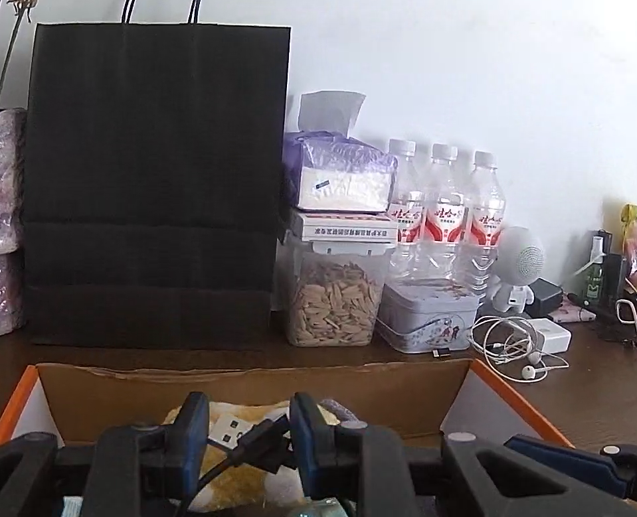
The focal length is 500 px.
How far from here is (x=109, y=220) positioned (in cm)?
44.6

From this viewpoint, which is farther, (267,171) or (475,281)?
(475,281)

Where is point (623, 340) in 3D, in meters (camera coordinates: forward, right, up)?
(0.637, 0.463, -0.113)

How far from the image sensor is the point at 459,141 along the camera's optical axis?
25.17 inches

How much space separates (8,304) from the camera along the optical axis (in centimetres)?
45.2

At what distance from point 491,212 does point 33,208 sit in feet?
1.782

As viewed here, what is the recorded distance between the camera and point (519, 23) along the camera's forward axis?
0.617 m

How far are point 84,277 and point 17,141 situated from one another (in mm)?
156

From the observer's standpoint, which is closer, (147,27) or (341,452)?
(341,452)

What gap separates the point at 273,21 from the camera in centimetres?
53.7

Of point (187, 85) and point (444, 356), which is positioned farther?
point (444, 356)

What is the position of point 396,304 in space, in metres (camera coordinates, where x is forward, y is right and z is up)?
(0.547, 0.088, -0.050)

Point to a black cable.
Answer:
(254, 441)

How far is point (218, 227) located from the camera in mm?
471

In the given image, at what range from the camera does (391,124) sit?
0.608 m

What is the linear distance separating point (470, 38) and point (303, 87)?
0.248m

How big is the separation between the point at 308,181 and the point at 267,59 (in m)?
0.122

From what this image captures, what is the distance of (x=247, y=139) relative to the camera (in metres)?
0.454
